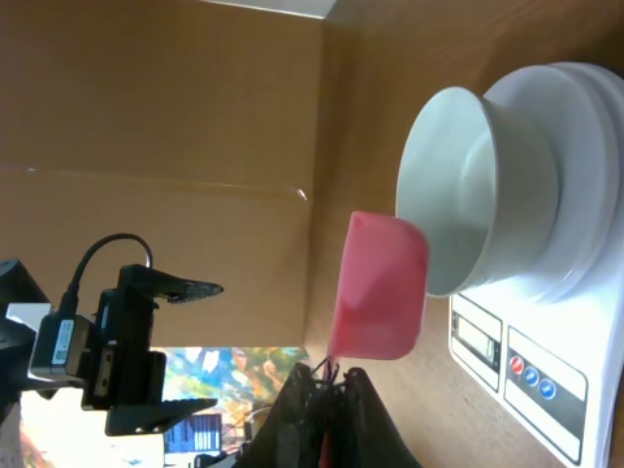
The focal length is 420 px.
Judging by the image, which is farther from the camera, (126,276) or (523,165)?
(126,276)

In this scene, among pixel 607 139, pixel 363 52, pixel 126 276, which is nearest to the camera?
pixel 607 139

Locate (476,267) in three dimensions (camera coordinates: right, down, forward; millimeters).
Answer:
(80, 16, 200)

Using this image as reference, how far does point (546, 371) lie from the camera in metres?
0.237

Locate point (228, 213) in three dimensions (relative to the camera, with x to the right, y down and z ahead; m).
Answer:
(-0.200, -0.049, 1.031)

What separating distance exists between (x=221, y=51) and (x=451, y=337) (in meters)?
0.870

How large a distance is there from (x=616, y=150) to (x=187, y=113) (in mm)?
933

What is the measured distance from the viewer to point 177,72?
3.173 feet

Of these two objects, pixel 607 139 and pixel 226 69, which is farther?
pixel 226 69

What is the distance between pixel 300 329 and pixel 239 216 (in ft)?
1.105

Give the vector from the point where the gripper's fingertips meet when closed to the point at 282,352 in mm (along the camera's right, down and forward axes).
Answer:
(-191, 738, 2667)

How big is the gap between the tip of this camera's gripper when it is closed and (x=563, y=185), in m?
0.174

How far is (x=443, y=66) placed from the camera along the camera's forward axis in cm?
41.4

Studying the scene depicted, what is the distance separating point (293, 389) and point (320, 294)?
0.851 m

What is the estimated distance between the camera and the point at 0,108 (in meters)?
0.926

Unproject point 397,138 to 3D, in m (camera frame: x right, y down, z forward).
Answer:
(0.109, -0.122, 0.531)

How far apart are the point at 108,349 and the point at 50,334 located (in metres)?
0.064

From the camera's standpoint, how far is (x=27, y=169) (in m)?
0.949

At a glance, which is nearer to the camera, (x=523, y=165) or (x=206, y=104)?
(x=523, y=165)

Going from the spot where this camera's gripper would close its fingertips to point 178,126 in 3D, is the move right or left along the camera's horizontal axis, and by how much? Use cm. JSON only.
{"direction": "left", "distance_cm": 30.8}

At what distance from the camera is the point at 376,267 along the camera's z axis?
0.104 m

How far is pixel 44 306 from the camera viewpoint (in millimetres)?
321

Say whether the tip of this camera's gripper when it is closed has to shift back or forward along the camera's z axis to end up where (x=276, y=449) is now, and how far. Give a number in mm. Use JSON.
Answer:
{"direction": "back", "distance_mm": 35}

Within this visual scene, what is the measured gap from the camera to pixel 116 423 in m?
0.335

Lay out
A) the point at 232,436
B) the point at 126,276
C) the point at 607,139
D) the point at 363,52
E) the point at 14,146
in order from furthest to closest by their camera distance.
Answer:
the point at 232,436, the point at 14,146, the point at 363,52, the point at 126,276, the point at 607,139

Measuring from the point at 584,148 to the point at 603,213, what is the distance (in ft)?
0.108

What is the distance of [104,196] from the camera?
0.980 m
